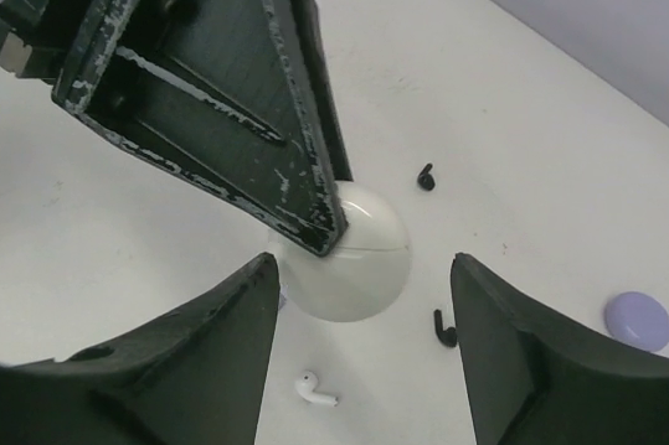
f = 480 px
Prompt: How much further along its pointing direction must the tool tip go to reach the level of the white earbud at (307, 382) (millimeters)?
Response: 37 mm

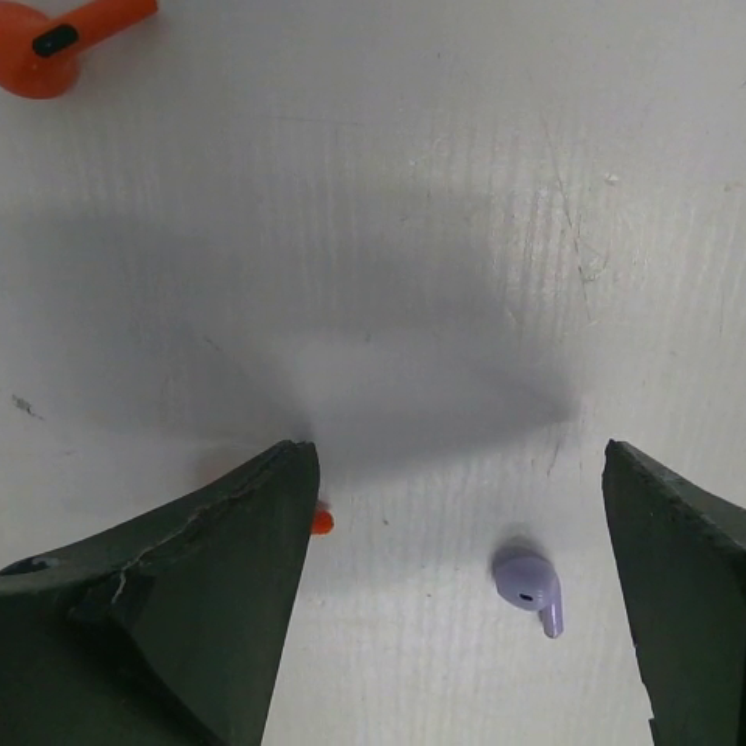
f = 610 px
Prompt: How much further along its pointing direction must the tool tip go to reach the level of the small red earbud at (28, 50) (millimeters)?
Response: 29 mm

